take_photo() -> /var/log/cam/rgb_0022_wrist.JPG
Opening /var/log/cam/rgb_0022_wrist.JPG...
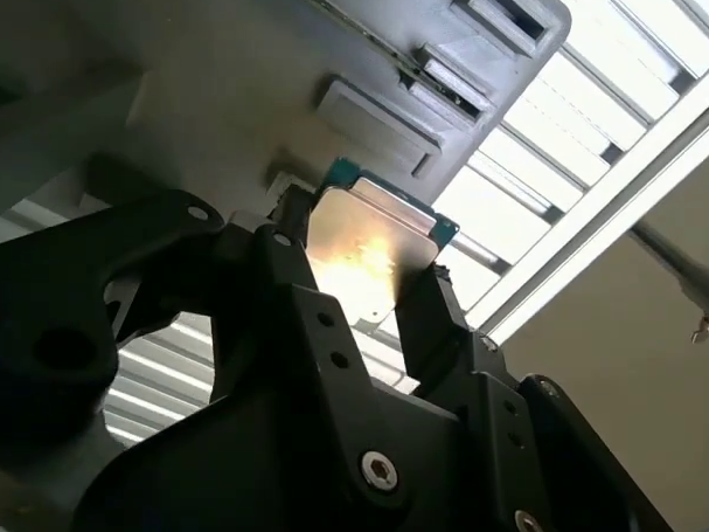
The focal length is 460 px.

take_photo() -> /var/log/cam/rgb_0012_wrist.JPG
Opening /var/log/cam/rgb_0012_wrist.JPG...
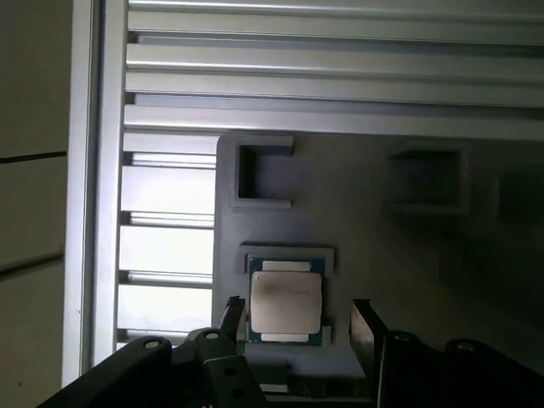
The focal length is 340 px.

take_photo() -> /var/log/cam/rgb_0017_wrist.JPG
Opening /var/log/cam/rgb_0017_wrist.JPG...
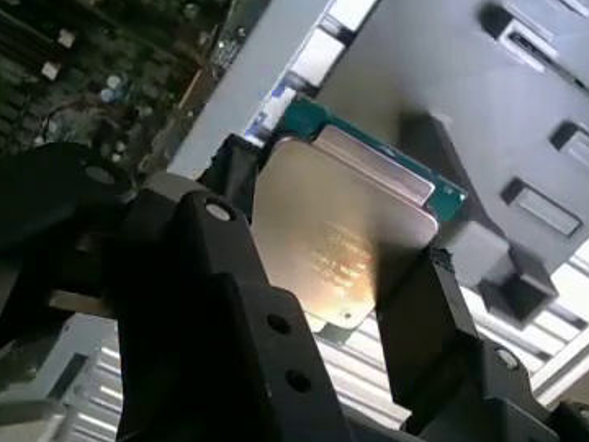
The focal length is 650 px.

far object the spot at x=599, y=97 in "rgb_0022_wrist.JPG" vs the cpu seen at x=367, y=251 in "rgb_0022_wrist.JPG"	the spot at x=599, y=97 in "rgb_0022_wrist.JPG"
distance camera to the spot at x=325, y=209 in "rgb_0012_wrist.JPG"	213mm
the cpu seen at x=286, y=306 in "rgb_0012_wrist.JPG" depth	201mm
